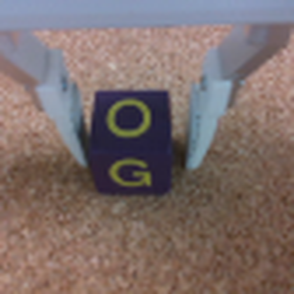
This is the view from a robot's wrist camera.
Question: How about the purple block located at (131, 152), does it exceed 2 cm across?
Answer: Yes

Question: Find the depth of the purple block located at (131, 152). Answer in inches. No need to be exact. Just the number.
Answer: 6

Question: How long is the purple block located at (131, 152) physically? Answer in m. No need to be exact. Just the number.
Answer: 0.05

